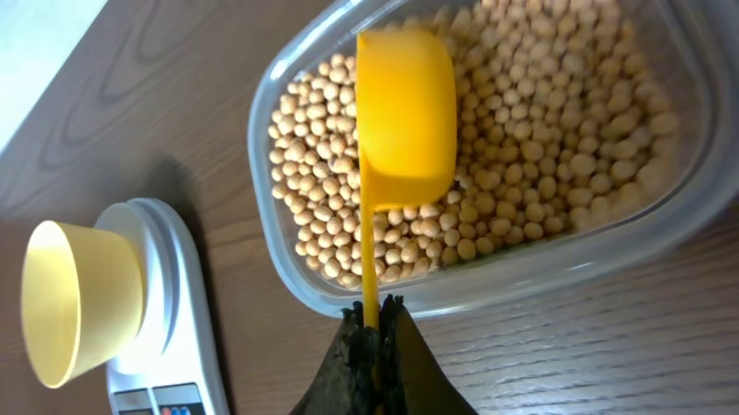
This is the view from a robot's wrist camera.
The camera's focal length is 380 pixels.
### Give me the range from the camera to the spot at pixel (506,110).
It's roughly 13.4 cm from the lens.

### Tell me the distance from the viewpoint to the spot at pixel (98,55).
The spot at pixel (98,55) sits about 43.4 cm away.

### Need depth of the spot at pixel (531,379) from the camera.
About 16.8 cm from the camera.

### depth check: the spot at pixel (540,159) vs the spot at pixel (558,271), which is farther
I'd go with the spot at pixel (540,159).

### How far apart are the spot at pixel (98,55) and the spot at pixel (540,159) in real space, point to point?
approx 50.7 cm

### camera distance: the spot at pixel (124,324) less than the spot at pixel (434,325)?
no

### I'm wondering how far the spot at pixel (124,324) is from the spot at pixel (506,110).
Best guess: 28.4 cm.

